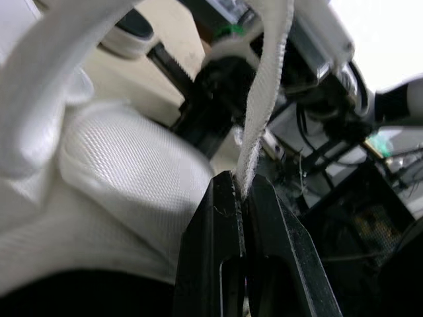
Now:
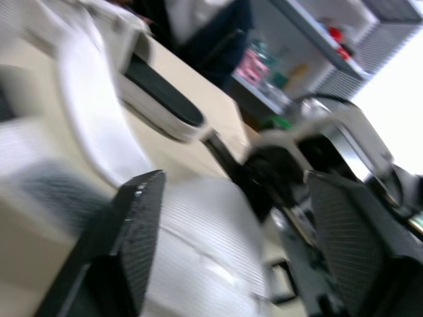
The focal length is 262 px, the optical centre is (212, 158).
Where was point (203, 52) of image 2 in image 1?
out of view
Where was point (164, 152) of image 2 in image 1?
[105, 71]
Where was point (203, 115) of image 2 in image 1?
[149, 26]
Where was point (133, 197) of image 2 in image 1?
on the gripper
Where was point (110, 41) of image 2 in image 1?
out of view
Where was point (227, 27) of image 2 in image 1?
out of view
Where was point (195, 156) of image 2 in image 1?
[146, 76]
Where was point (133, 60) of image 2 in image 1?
out of view
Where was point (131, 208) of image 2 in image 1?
on the gripper
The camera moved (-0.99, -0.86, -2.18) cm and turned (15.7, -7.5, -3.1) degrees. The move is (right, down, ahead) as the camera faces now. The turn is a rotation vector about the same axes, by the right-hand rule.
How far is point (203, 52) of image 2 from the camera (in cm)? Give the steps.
Same point in image 1: out of view, so can't triangulate
Depth ≈ 88.4 cm
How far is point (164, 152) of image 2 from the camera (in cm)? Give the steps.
Same point in image 1: (105, 71)
Lens distortion: small
With the camera's turn undone = (105, 71) rotated by (-15.7, 7.5, 3.1) degrees = (150, 144)
Shift in x = 150 - 164 = -14 px
Pixels from centre = 150 - 212 = -62 px
Depth = (focal length · move right - pixels from centre · move ahead) / shift = (262 · (-0.99) - (-62) · (-2.18)) / (-14) = (-259.38 - 135.16) / (-14) = -394.54 / (-14) = 28.2 cm
